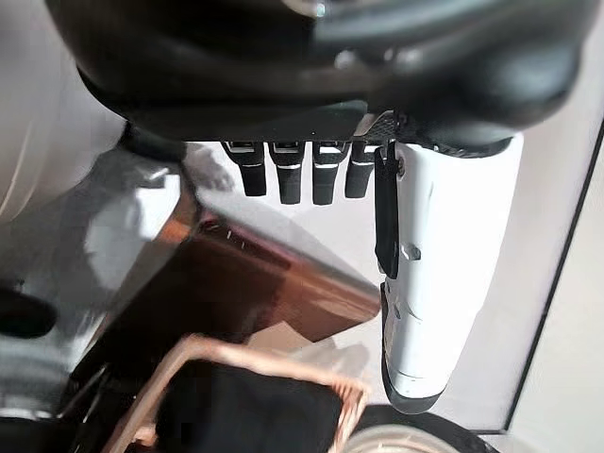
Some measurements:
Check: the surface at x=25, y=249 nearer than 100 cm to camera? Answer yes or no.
Yes
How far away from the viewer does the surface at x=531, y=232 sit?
Around 133.1 cm
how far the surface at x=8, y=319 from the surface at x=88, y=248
Around 15.1 cm
